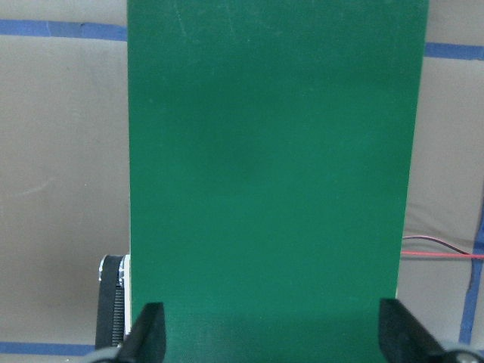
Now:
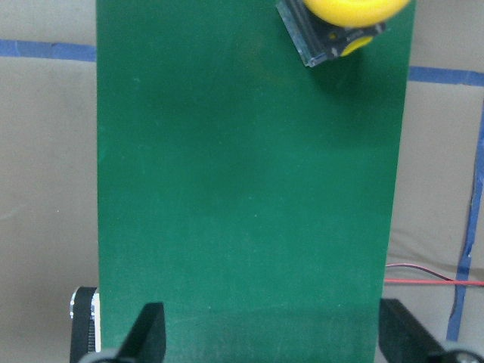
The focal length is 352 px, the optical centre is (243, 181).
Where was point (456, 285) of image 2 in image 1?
[472, 260]
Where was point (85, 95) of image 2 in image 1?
[112, 73]
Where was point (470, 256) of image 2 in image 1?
out of view
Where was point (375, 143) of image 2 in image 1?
[393, 108]
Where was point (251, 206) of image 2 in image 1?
[273, 169]
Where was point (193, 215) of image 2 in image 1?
[218, 178]
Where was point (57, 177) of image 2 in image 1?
[85, 152]
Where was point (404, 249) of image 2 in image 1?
[421, 224]
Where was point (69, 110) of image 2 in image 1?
[97, 87]
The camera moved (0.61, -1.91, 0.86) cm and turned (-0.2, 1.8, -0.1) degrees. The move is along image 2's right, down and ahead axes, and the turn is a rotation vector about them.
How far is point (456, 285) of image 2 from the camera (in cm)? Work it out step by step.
Same point in image 1: (472, 260)
Lens distortion: small
Without the rotation = (472, 260) rotated by (0.2, -1.8, 0.1) degrees = (456, 258)
Shift in y = 258 - 285 = -27 px
Pixels from centre = 258 - 181 = 77 px
Depth = (focal length * move down - pixels from centre * move ahead) / shift = (352 * (-1.91) - 77 * 0.86) / (-27) = (-672.32 - 66.22) / (-27) = -738.54 / (-27) = 27.4 cm
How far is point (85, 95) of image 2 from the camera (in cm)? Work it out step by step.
Same point in image 1: (112, 73)
Lens distortion: small
Without the rotation = (112, 73) rotated by (0.2, -1.8, 0.1) degrees = (99, 70)
Shift in y = 70 - 95 = -25 px
Pixels from centre = 70 - 181 = -111 px
Depth = (focal length * move down - pixels from centre * move ahead) / shift = (352 * (-1.91) - (-111) * 0.86) / (-25) = (-672.32 - (-95.46)) / (-25) = -576.86 / (-25) = 23.1 cm
